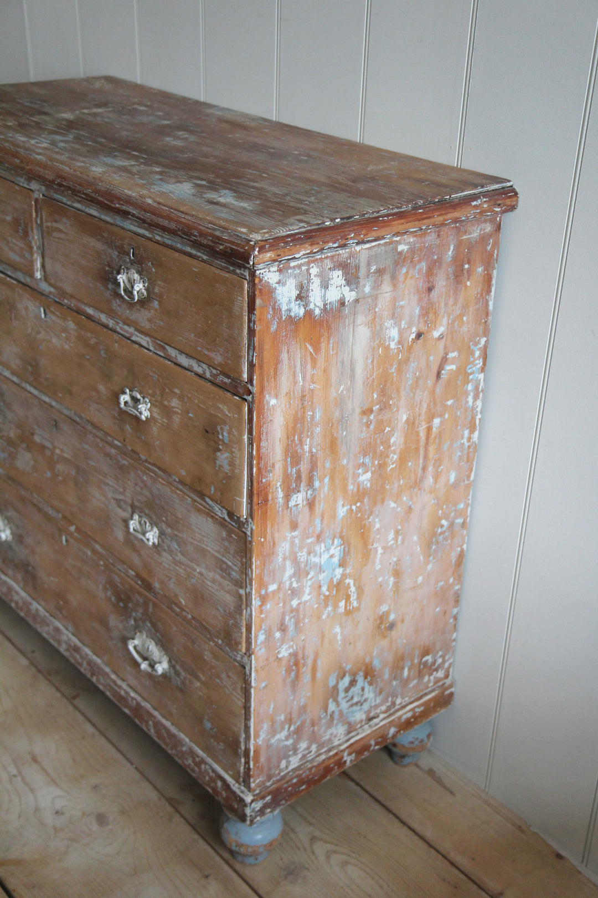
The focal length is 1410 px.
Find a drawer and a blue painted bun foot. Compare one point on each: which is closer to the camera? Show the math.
Drawer: pixel (169, 287), depth ≈ 184.8 cm
Blue painted bun foot: pixel (251, 837), depth ≈ 213.8 cm
Compare the depths: 184.8 < 213.8
Answer: drawer
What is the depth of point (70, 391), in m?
2.141
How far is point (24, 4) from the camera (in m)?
2.743
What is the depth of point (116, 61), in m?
2.593
